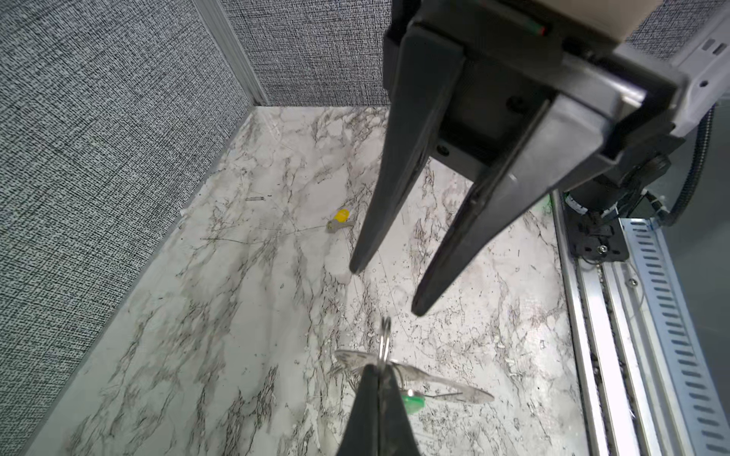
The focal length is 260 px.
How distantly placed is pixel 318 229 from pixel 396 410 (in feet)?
1.361

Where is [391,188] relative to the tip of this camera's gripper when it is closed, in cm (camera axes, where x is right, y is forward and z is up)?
(0.6, -0.5, 6.6)

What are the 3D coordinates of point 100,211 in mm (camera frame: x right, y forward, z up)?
(-479, 441, 38)

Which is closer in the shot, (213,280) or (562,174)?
(562,174)

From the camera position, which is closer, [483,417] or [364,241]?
[364,241]

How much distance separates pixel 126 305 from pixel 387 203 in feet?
1.904

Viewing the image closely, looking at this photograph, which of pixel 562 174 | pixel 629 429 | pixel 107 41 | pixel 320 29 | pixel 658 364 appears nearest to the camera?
pixel 562 174

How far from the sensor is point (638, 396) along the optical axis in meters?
0.289

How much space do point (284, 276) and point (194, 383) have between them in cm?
18.2

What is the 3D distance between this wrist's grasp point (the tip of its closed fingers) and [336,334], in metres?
0.295

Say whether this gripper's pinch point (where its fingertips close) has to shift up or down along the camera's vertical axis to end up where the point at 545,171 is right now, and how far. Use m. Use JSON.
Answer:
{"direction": "up", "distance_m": 0.069}

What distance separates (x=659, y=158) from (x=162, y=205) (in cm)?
81.3

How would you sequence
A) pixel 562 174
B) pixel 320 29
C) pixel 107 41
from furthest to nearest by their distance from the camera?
1. pixel 320 29
2. pixel 107 41
3. pixel 562 174

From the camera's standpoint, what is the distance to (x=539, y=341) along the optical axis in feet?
1.083

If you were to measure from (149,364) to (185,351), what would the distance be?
0.056m

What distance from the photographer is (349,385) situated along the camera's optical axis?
32.7 cm

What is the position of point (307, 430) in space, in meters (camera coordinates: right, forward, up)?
(-0.087, 0.318, -0.230)

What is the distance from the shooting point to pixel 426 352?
34.2 cm

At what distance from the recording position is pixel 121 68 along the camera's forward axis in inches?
17.71

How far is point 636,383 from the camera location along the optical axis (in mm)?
295

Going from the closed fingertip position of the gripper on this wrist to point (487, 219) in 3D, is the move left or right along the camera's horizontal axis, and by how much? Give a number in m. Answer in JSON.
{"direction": "right", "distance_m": 0.037}

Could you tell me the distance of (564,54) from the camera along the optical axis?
0.079 meters

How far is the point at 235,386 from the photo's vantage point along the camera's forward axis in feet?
1.165

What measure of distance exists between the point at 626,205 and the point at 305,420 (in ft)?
1.827

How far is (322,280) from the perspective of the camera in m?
0.415

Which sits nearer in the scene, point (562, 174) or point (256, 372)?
point (562, 174)

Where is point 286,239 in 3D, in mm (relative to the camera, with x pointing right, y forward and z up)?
(-163, 466, -10)
